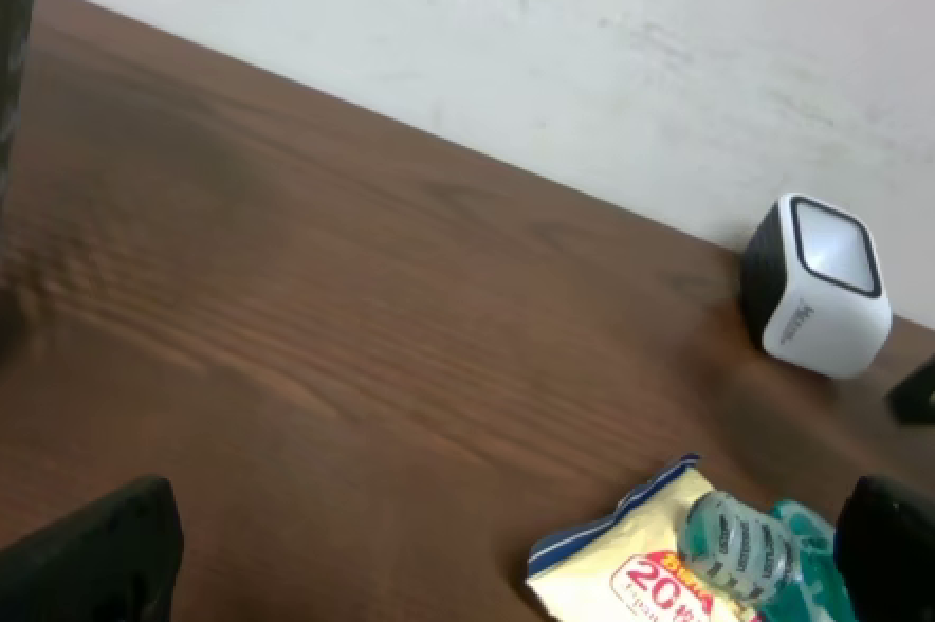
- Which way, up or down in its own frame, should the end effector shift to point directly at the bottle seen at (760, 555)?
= down
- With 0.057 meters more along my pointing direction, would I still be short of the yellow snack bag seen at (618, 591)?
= yes
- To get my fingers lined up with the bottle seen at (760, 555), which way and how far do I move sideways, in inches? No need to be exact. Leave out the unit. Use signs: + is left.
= -4
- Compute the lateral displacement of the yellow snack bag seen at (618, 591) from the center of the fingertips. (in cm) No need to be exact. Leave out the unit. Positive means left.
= -4
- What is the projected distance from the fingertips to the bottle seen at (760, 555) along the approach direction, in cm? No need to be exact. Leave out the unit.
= 11
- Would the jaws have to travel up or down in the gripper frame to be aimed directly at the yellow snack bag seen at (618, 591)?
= down
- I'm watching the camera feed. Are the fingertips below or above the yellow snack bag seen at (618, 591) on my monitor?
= above
